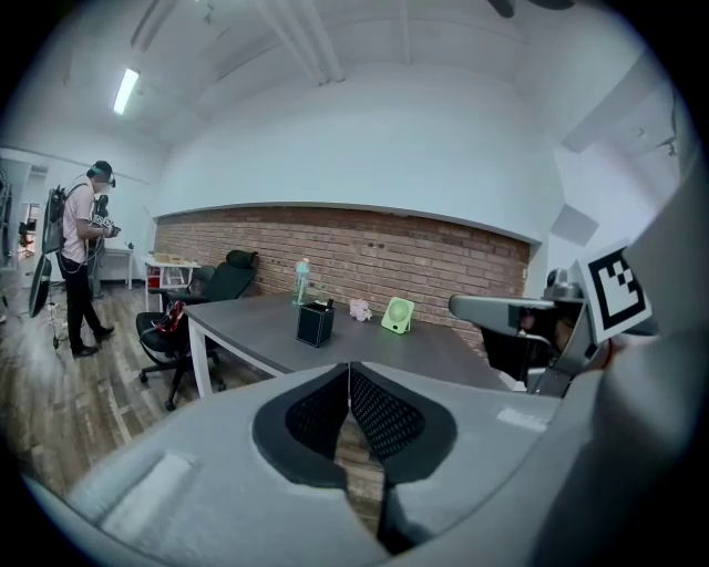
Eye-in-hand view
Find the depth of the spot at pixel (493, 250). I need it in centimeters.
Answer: 94.3 centimeters from the camera.
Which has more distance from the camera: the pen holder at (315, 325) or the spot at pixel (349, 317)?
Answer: I'd go with the spot at pixel (349, 317).
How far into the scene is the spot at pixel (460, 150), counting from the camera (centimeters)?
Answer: It's roughly 83.4 centimeters from the lens.
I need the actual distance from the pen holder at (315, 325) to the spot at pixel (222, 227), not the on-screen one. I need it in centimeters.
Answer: Roughly 185.8 centimeters in a straight line.
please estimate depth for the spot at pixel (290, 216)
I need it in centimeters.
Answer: Roughly 131.2 centimeters.
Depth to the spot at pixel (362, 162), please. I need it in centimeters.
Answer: Roughly 100.8 centimeters from the viewpoint.
